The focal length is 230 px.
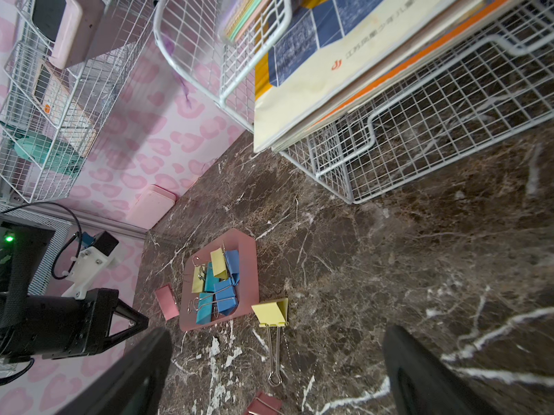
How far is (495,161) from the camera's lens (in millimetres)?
212

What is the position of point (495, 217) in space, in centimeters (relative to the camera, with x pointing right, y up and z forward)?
(18.6, -0.8, 20.1)

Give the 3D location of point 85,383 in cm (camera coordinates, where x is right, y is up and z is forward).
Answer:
(-52.5, -44.8, 62.4)

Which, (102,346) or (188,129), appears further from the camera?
(188,129)

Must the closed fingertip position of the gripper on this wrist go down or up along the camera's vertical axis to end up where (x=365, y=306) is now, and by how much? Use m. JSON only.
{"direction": "down", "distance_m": 0.048}

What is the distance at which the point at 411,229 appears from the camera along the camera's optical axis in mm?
244

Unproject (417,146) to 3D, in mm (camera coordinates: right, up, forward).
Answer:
(157, 63, 262)

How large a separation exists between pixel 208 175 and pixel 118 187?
31.1cm

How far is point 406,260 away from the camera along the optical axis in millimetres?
237

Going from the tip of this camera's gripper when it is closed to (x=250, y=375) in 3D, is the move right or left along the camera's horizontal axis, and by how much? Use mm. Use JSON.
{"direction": "left", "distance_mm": 37}

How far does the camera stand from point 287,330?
1.015 ft

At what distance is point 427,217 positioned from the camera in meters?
0.236

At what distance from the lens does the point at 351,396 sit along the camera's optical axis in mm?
234

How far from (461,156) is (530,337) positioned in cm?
14.6

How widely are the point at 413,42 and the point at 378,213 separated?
0.183 m

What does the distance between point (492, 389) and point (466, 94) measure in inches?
9.79

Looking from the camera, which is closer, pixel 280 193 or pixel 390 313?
pixel 390 313

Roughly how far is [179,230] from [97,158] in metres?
0.281

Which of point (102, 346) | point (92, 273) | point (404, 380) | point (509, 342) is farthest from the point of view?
point (92, 273)

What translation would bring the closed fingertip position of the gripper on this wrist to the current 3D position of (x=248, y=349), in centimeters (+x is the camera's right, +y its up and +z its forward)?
(-4.2, -14.8, 25.2)

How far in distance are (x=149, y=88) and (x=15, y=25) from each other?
0.693 feet

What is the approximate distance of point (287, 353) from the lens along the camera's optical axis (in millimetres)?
299

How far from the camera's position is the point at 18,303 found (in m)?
0.220

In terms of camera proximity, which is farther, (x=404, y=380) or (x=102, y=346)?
(x=102, y=346)

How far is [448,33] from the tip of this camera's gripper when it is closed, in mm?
156

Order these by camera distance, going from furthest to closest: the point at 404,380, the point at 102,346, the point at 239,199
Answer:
the point at 239,199
the point at 102,346
the point at 404,380

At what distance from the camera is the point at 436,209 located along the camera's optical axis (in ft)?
0.764
